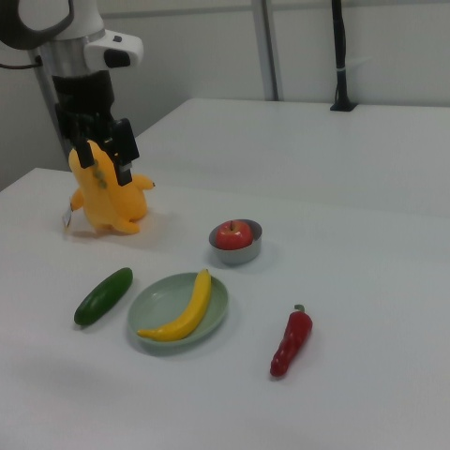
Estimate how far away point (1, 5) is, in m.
0.60
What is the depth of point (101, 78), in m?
0.76
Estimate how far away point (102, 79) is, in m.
0.76
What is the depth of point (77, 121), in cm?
81.1
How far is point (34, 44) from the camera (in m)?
0.65
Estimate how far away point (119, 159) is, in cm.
80.6
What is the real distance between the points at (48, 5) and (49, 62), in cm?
10.3
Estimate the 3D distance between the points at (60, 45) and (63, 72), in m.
0.04
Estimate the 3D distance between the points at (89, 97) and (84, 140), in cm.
12.4
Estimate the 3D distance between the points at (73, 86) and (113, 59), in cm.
6.5
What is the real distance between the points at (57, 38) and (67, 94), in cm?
7.3
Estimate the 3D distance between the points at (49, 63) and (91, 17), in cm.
8.0
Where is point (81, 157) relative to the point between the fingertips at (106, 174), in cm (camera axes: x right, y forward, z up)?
-4.1, 0.6, 2.6
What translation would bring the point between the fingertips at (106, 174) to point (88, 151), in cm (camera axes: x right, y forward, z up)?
-3.1, 1.3, 3.7
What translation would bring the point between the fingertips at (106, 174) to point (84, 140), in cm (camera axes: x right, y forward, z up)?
-3.4, 0.3, 5.3
